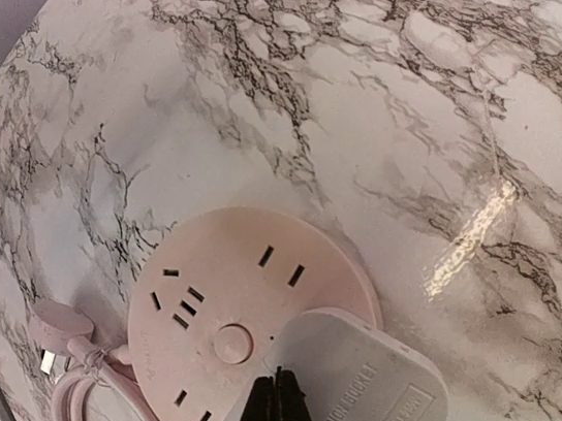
depth of pixel (510, 239)
Tell me briefly.
Close to 121 mm.
What distance is pixel (472, 241) from the camera at? Tell me briefly.
The camera is 126 mm from pixel (472, 241).
How far into the scene is pixel (259, 257), counting from the camera? Tell me briefly.
It's about 123 mm away.
Find the depth of pixel (205, 299). Tell me briefly.
About 126 mm from the camera.
From where this photo was taken, how far away is pixel (331, 252)? Tell me briefly.
Its depth is about 115 mm.
Pixel (511, 34) is how far from the camera? Tell me briefly.
Approximately 134 mm.
